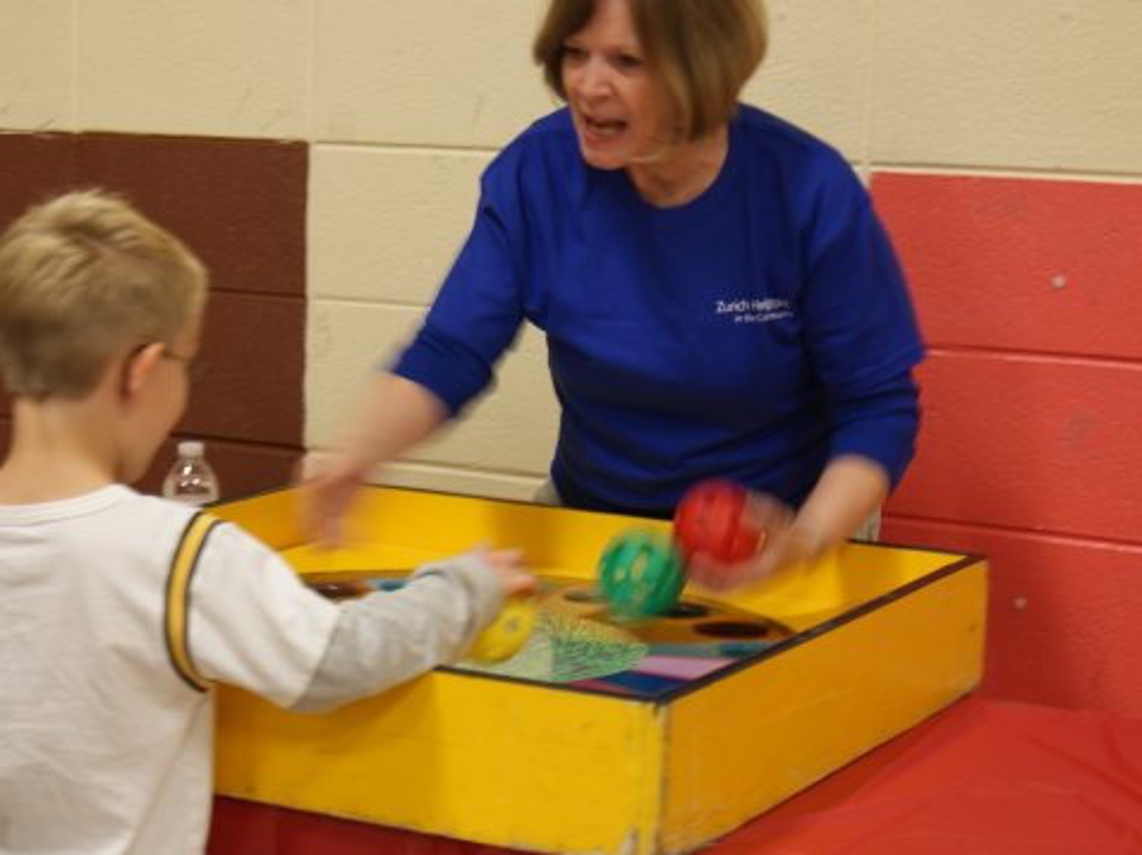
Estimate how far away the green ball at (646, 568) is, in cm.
349.9
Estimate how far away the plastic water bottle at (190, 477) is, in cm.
443.7
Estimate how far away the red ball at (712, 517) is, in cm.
342.1
